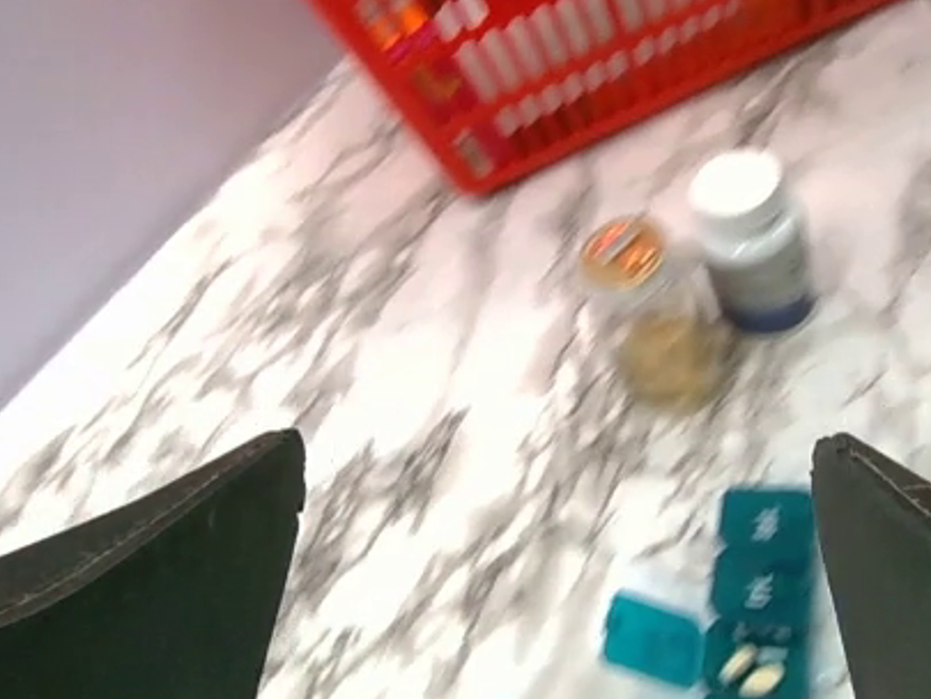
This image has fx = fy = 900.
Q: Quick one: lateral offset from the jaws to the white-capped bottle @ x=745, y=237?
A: right: 7.2 centimeters
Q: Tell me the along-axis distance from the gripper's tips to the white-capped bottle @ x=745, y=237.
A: 20.6 centimeters
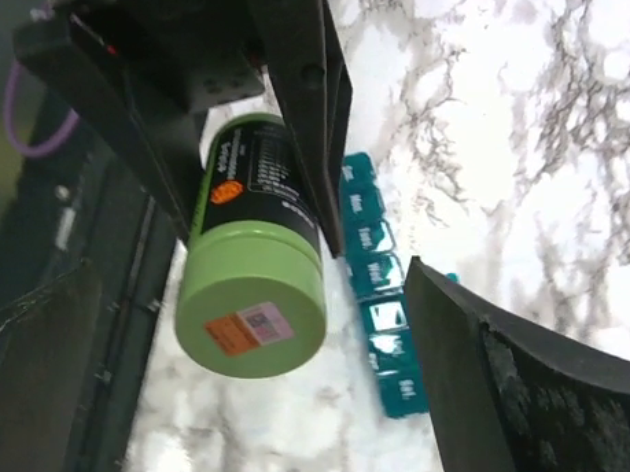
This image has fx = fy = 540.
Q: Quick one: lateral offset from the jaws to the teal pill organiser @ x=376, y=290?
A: right: 8.4 centimeters
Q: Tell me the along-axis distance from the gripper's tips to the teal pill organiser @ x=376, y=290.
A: 13.1 centimeters
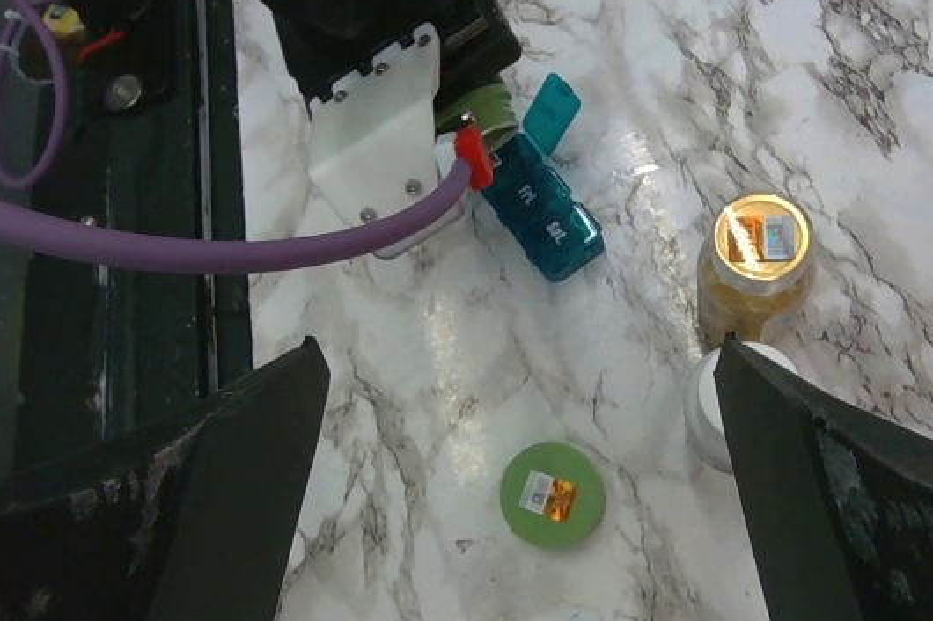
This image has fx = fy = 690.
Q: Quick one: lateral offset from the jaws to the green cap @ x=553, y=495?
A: right: 1.0 centimeters
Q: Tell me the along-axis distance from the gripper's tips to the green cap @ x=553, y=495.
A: 5.0 centimeters
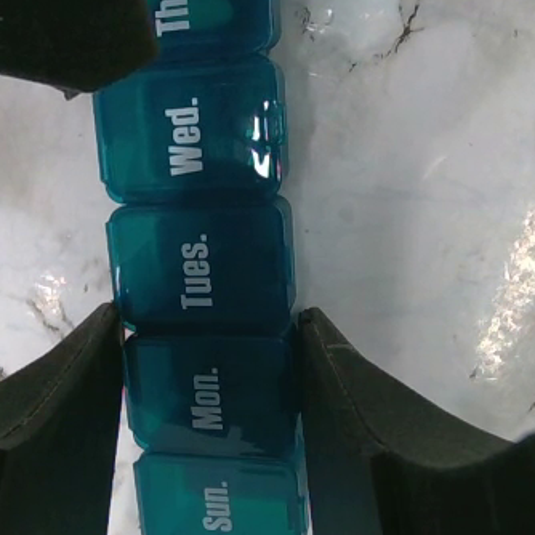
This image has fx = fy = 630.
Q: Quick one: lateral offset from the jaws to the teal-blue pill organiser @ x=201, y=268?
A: left: 0.2 centimeters
